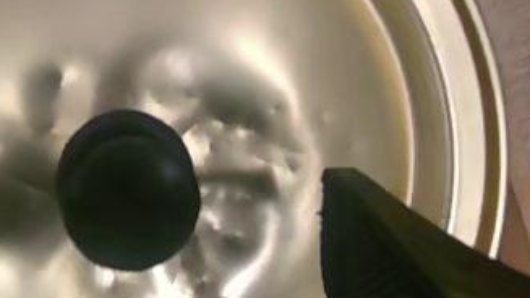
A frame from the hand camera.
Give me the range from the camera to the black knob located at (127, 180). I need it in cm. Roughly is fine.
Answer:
11 centimeters.
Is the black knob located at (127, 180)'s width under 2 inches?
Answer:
Yes.
